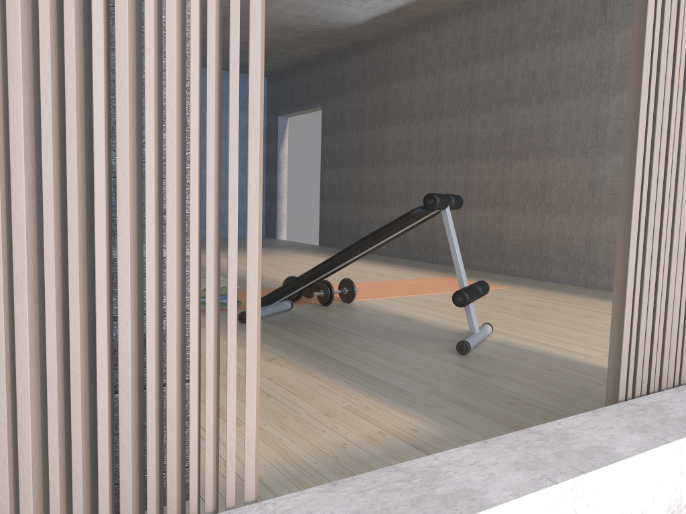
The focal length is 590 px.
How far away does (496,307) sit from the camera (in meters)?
4.04

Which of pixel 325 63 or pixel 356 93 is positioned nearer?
pixel 356 93

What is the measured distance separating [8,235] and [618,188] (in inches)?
195

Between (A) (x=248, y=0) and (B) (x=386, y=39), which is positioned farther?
(B) (x=386, y=39)

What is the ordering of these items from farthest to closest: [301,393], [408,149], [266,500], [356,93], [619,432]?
1. [356,93]
2. [408,149]
3. [301,393]
4. [619,432]
5. [266,500]

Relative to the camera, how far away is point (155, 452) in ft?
2.63

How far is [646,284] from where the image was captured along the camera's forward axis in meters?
1.41

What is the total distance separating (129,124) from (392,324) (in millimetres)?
2773

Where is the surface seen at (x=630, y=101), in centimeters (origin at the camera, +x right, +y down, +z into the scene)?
(67, -36, 138)

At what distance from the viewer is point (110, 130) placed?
0.78m

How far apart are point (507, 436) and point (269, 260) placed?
18.6 feet

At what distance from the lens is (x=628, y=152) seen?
1.38 m

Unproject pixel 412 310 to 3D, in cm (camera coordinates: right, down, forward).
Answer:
(45, 35, 386)

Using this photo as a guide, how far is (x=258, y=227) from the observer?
2.83ft

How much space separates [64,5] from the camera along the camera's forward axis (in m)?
0.70

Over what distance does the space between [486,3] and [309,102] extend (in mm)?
3655

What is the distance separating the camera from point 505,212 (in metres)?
5.86

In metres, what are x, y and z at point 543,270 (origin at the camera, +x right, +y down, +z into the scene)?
(1.86, 0.12, 5.49)

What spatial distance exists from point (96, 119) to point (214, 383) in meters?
0.39

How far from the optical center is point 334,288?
4708 mm

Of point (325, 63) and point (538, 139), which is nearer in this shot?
point (538, 139)

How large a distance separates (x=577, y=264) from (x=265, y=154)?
6.47 meters

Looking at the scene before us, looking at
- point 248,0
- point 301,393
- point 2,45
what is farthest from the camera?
point 248,0
